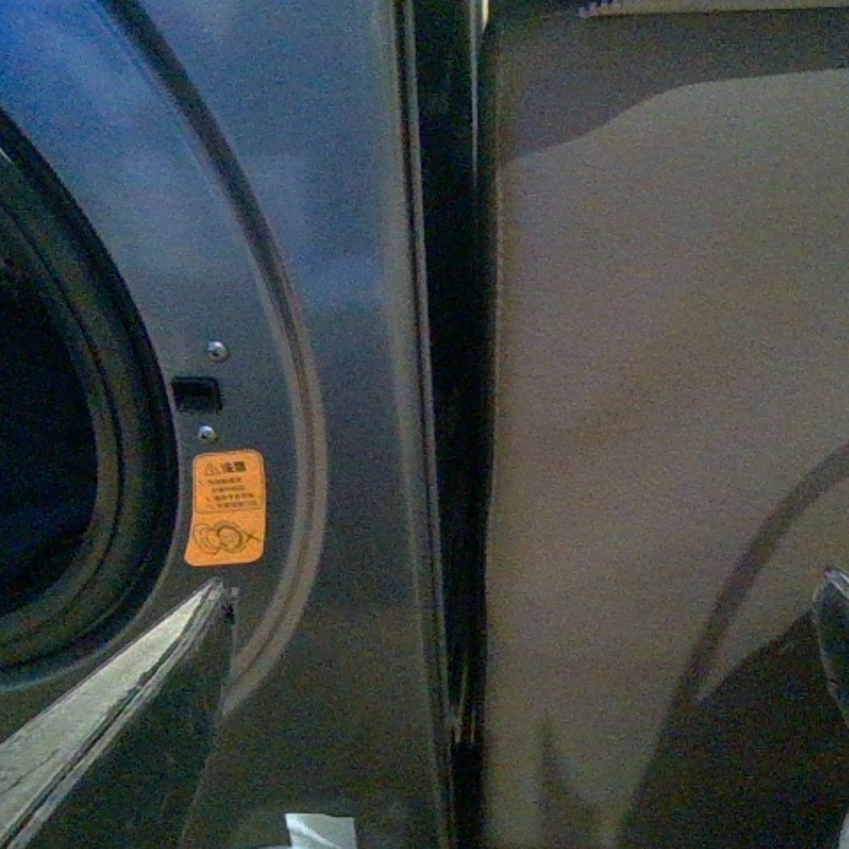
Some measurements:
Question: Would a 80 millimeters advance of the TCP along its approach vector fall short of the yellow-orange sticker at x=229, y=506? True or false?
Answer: true

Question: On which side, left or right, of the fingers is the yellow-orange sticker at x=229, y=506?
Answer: left

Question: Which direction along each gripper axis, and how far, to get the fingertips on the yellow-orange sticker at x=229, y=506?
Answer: 104 millimeters to the left / 110 millimeters down / 171 millimeters forward

